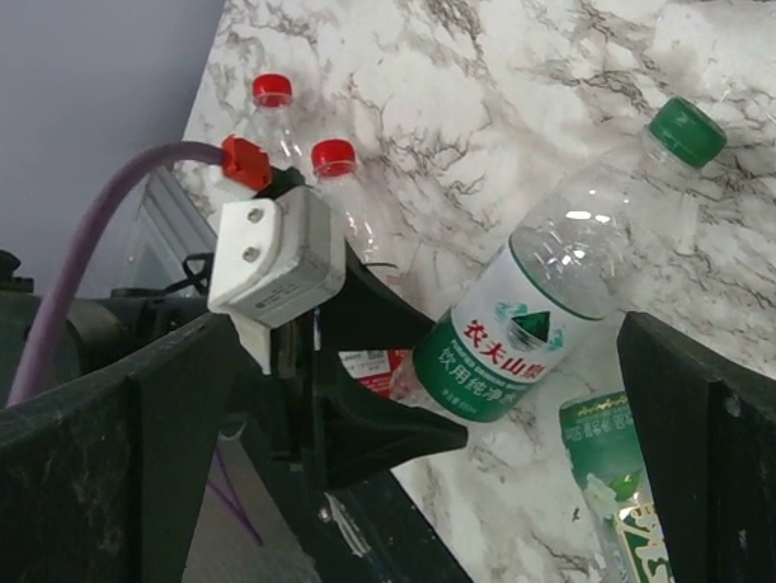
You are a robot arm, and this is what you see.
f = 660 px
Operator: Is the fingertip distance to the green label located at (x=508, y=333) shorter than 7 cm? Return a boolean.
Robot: False
